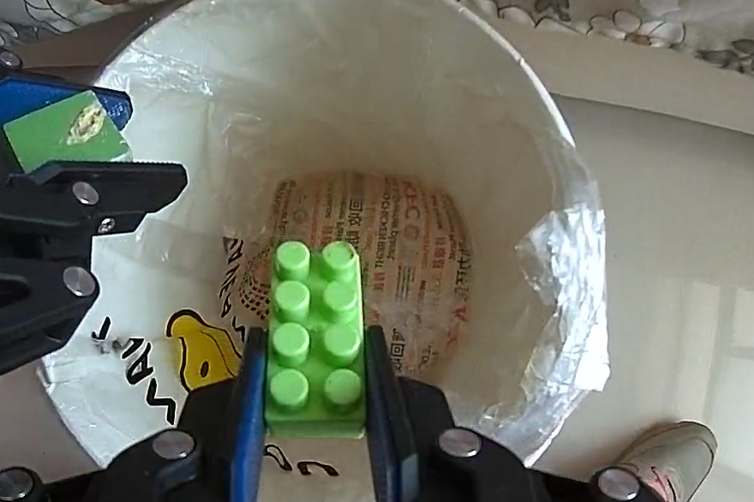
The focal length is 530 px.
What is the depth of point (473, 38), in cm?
20.1
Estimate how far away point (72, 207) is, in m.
0.104
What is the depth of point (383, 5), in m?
0.222
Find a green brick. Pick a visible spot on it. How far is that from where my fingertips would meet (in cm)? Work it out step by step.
Where the fingertips would meet: pixel (317, 363), depth ≈ 12.9 cm
Green brick: pixel (316, 378), depth ≈ 10.7 cm
Forward = object depth − fingertip depth = 10.7 − 12.9 = -2.2 cm
Right of the fingertips ≈ 0.0 cm
Down from the fingertips ≈ -0.3 cm
Distance = √(forward² + right² + down²) = √((-2.2)² + 0.0² + (-0.3)²) = 2.2 cm
